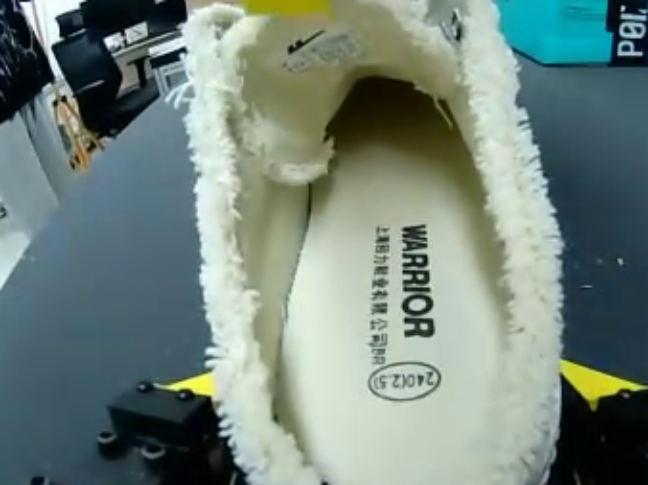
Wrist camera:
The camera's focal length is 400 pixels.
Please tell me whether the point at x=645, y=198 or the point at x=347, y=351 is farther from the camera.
The point at x=645, y=198.
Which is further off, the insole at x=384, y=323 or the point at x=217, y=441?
The insole at x=384, y=323.
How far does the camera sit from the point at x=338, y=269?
Around 12.1 centimeters.
